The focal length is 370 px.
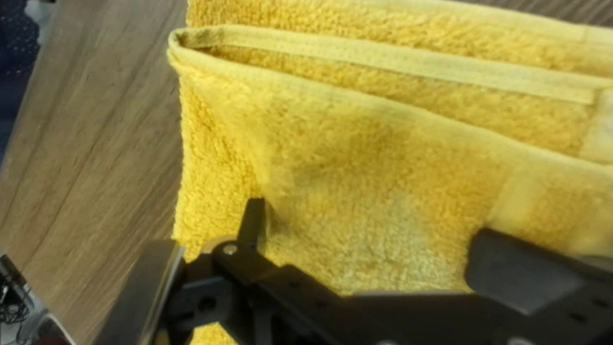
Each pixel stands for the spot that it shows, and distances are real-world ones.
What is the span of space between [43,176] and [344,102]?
0.216m

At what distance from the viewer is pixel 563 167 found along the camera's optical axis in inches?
4.47

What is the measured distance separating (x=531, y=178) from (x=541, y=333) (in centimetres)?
6.0

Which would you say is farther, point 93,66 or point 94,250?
point 94,250

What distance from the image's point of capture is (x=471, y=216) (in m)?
0.129

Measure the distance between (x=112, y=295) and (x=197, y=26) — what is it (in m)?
0.187

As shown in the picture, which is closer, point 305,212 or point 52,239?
point 305,212

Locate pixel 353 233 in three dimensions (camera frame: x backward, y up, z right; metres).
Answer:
(-0.143, -0.023, 0.018)

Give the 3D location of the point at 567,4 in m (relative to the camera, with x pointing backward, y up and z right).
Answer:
(-0.108, 0.049, 0.076)

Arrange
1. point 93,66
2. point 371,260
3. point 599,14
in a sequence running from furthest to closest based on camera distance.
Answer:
point 93,66, point 371,260, point 599,14

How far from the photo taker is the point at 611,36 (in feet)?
0.336

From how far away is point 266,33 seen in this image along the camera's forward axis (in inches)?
5.41

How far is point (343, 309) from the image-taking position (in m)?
0.080

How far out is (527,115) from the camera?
116 millimetres

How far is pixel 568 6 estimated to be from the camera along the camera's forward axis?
108mm

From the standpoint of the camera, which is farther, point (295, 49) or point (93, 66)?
point (93, 66)

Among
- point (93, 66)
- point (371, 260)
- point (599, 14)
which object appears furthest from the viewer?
point (93, 66)

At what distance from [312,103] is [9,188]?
0.813 feet

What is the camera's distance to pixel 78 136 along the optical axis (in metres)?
0.214

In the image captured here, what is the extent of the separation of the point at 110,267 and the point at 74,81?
0.116 metres

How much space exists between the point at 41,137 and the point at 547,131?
10.45 inches

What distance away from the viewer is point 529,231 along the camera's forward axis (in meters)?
0.124

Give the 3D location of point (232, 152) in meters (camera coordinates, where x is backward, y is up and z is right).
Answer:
(-0.156, 0.009, -0.031)
